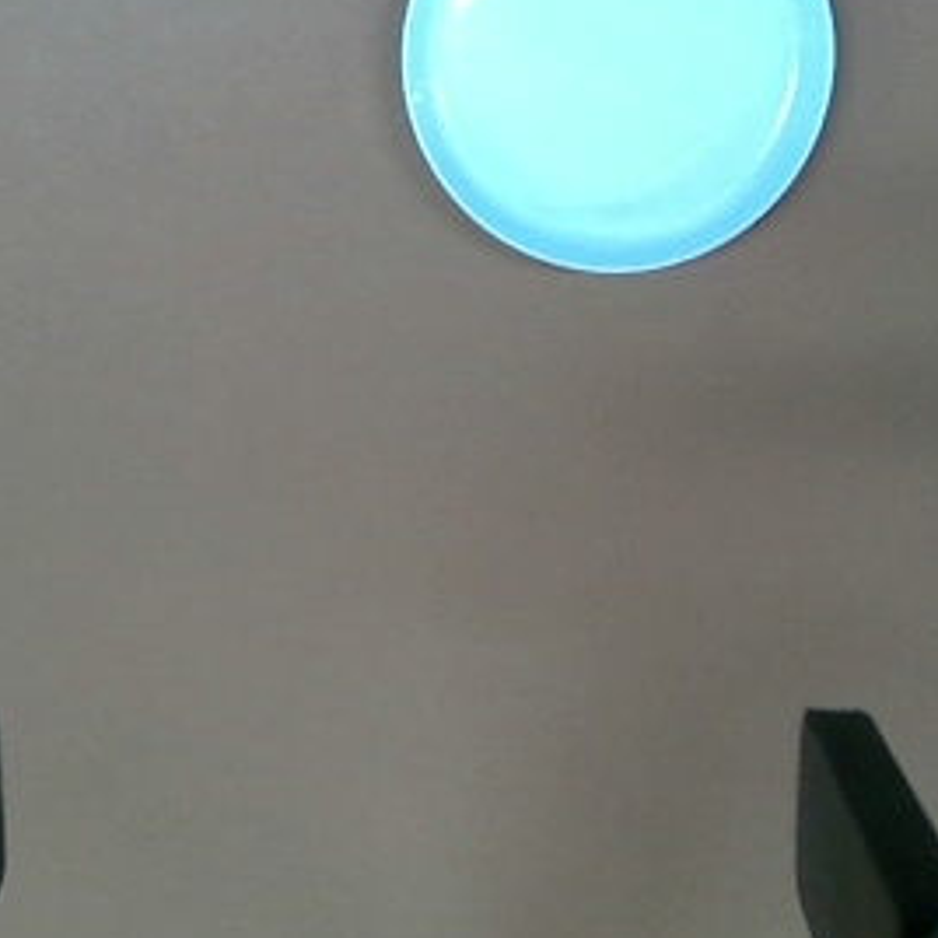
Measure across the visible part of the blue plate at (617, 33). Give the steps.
Actual span ≈ 18.6 cm
Edge pixels: (404, 56), (834, 56)
Span in pixels = 834 − 404 = 430 px
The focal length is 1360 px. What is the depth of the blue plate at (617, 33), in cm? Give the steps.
Depth = focal length × actual span / span in pixels = 1360 × 18.6 / 430 = 58.8 cm
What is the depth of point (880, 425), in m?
0.626
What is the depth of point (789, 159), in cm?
59.1
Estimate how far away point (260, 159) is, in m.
0.621
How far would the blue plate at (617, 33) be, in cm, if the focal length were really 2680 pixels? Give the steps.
Depth = focal length × actual span / span in pixels = 2680 × 18.6 / 430 = 115.9 cm
